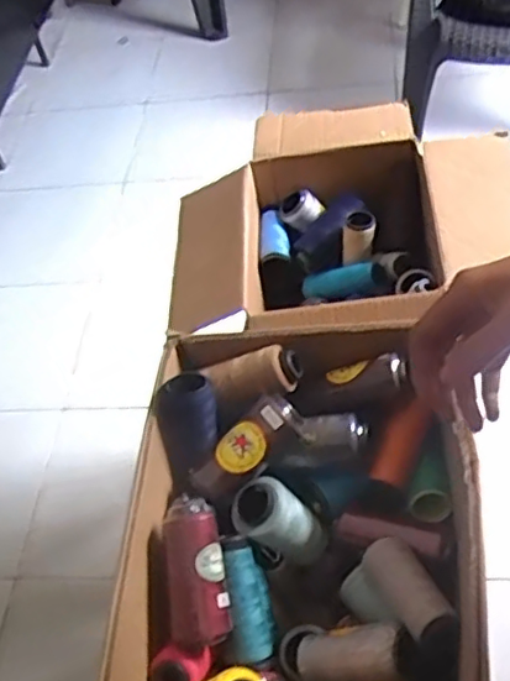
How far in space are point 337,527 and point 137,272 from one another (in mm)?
1436

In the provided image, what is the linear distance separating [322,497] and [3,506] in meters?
0.975

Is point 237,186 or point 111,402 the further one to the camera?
point 111,402

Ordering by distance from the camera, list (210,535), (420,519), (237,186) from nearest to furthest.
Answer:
1. (210,535)
2. (420,519)
3. (237,186)

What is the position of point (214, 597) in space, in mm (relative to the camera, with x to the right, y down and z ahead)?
(-34, 213, 591)

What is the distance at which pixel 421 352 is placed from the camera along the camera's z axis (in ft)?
1.442

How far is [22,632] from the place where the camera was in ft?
4.360

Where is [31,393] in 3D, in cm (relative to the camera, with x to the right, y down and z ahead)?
(-53.5, 12.9, 176.4)

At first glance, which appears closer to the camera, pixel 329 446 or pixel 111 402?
pixel 329 446

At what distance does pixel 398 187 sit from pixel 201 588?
24.87 inches

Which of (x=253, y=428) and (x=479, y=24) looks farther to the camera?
(x=479, y=24)

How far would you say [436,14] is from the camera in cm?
186.1

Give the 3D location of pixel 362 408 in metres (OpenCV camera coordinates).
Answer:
(0.104, 0.066, 0.698)

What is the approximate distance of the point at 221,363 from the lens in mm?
711

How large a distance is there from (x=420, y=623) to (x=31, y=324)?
1.500 m

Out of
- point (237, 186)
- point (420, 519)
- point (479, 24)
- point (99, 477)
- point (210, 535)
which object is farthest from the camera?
point (479, 24)

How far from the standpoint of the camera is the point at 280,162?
983 mm

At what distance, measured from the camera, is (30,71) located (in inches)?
96.23

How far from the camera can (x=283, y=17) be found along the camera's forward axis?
8.405ft

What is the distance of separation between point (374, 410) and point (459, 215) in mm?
310

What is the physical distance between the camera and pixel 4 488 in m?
1.489

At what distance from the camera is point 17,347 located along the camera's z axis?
71.82 inches

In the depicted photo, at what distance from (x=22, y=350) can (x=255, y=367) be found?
4.142 ft
